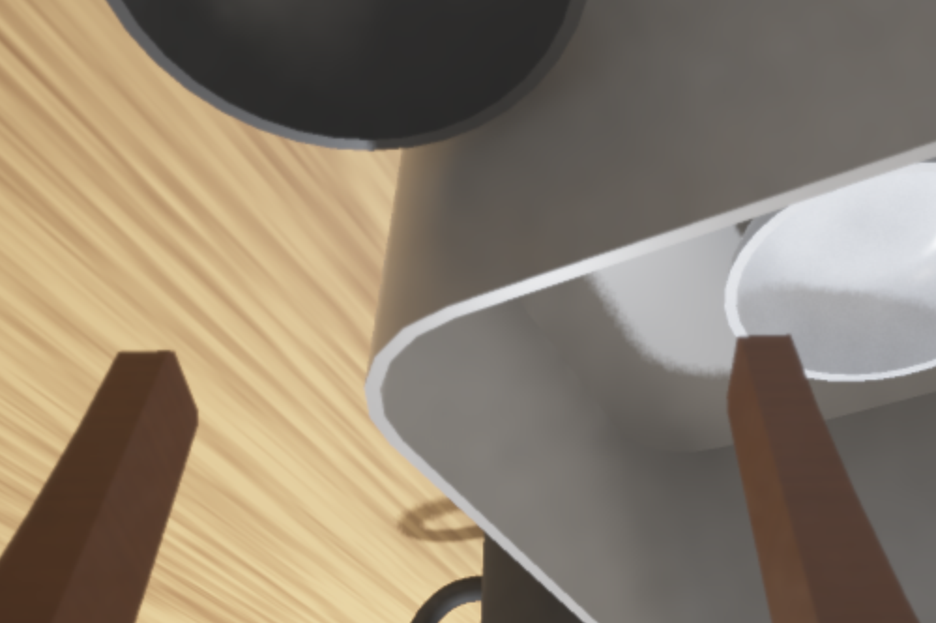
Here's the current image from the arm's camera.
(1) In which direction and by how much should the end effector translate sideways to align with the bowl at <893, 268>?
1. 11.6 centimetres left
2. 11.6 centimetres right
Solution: 2
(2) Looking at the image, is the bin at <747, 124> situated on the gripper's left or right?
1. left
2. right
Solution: 2
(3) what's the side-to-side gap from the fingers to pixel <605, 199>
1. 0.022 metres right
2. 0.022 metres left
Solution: 1
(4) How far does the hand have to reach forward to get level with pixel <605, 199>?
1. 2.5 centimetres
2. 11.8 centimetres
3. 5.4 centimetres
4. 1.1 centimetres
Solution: 3
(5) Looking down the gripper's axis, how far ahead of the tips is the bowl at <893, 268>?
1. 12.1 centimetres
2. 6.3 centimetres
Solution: 1
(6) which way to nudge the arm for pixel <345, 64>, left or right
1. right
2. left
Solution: 2
